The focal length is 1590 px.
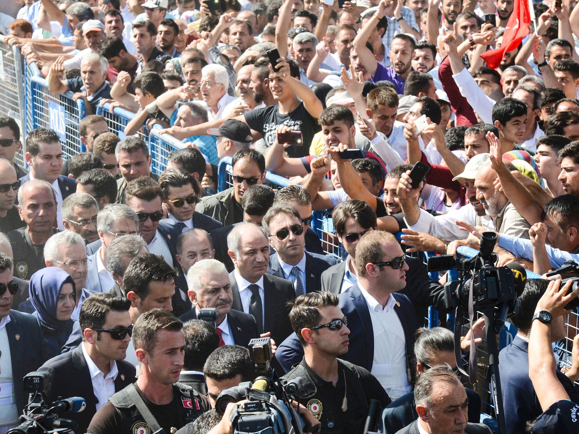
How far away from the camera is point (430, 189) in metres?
14.4

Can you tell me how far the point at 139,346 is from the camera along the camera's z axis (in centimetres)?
918

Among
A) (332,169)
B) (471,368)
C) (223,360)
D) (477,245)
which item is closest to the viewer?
(471,368)

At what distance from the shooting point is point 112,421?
8461 mm

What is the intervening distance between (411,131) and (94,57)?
25.9 feet

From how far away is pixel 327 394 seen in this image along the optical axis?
9250 millimetres

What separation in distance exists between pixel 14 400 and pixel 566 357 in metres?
3.52

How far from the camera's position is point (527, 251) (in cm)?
1028

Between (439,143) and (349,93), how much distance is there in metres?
2.98

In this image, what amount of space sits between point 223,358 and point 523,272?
1824mm

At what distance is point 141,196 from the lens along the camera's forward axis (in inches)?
533

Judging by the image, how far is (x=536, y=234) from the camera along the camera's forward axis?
9664 mm

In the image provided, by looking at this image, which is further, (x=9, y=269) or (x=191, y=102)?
(x=191, y=102)

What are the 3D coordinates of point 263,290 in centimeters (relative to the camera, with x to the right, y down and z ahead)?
(-20, 55, 1173)

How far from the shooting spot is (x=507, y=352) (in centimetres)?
868

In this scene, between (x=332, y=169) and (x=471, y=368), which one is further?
(x=332, y=169)

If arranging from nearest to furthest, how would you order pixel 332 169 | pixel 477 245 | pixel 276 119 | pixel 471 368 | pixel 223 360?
1. pixel 471 368
2. pixel 223 360
3. pixel 477 245
4. pixel 332 169
5. pixel 276 119

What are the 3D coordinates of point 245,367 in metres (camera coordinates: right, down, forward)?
(-0.25, 0.84, 8.84)

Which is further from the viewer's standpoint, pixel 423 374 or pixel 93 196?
pixel 93 196

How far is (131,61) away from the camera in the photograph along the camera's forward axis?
22719mm

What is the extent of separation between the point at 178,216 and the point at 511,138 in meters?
3.01

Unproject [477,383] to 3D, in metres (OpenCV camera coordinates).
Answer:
(1.15, 1.02, 9.77)

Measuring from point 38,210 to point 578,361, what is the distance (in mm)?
6766
